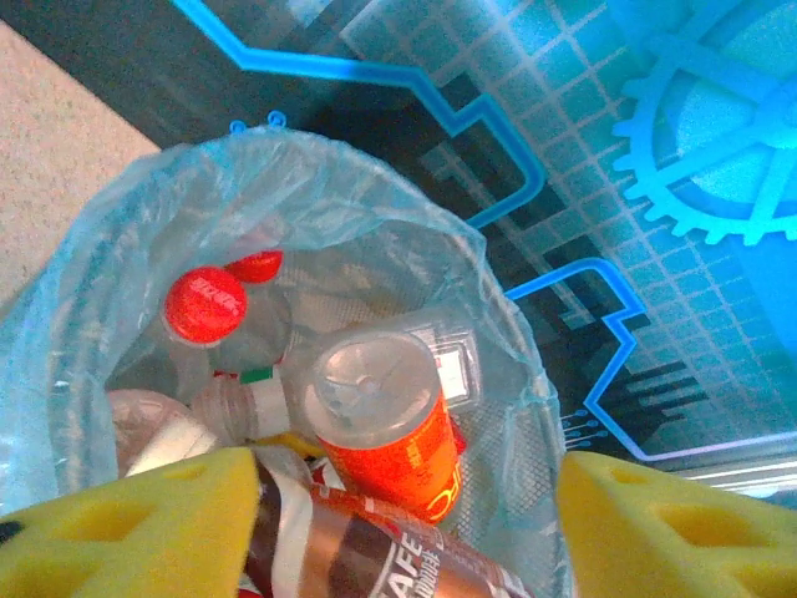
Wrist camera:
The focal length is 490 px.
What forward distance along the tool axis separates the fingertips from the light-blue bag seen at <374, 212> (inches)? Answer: The light-blue bag seen at <374, 212>: 6.9 inches.
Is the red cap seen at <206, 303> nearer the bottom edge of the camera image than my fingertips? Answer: No.
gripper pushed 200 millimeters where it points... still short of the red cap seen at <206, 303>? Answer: no
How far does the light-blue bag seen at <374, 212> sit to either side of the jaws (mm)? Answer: 17 millimeters to the left, approximately.
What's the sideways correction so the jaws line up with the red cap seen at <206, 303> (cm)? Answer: My estimate is 8.0 centimeters to the left.
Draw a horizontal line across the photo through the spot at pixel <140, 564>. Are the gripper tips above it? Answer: Yes.
